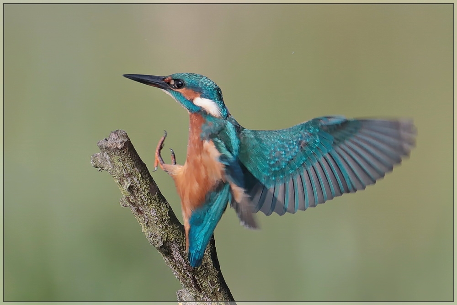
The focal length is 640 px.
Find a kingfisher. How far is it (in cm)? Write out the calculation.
Position in the image: (267, 160)
Endpoints: (155, 162), (409, 153)
Size in pixels = √((409 − 155)² + (162 − 153)²) = 254 px
Physical size ≈ 18.5 cm
Distance = focal length × physical size ÷ size in pixels = 640 × 18.5 ÷ 254 = 46.6 cm
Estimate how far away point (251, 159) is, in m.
0.465
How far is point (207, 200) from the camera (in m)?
0.459
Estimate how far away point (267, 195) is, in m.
0.475
